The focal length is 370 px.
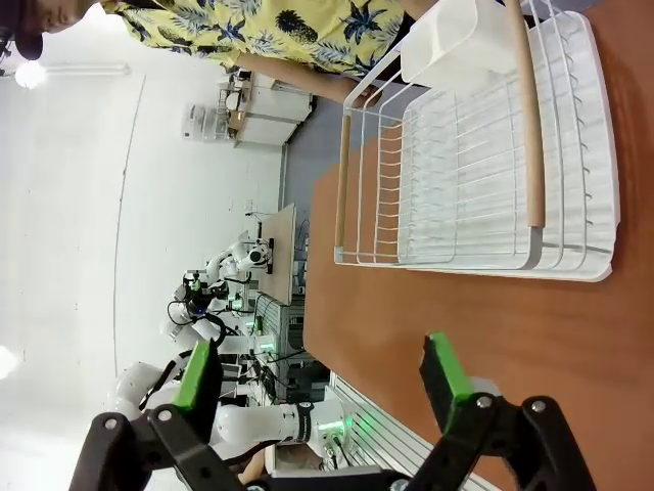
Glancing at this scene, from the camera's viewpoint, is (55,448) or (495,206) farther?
(55,448)

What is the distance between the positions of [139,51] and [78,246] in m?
2.994

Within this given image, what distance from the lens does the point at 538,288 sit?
396mm

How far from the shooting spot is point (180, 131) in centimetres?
504.5

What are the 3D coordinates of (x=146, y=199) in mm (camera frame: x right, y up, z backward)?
(-2638, 762, -4930)

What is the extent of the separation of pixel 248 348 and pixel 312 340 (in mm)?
1341

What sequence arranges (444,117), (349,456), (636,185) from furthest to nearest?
(349,456), (444,117), (636,185)

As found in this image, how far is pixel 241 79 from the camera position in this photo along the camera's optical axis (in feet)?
14.887

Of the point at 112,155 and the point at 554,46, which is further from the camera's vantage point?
the point at 112,155

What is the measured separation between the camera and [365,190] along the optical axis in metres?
0.896

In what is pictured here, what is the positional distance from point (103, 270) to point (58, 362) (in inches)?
65.94

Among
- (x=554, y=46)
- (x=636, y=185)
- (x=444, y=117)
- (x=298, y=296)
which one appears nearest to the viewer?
(x=636, y=185)

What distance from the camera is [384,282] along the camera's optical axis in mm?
765

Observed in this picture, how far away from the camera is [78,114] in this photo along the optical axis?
4405 mm

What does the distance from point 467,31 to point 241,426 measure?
1026 mm

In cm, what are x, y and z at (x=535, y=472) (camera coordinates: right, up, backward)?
(7.3, -7.7, -9.8)

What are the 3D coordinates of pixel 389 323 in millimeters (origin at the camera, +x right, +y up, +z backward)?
(125, -143, -725)

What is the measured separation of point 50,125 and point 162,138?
1.899 metres

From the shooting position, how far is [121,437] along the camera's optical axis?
0.349ft

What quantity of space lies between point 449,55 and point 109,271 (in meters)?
5.527

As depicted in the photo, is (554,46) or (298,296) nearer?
(554,46)

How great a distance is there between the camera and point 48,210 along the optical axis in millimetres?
4326

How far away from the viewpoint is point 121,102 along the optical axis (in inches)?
183.55
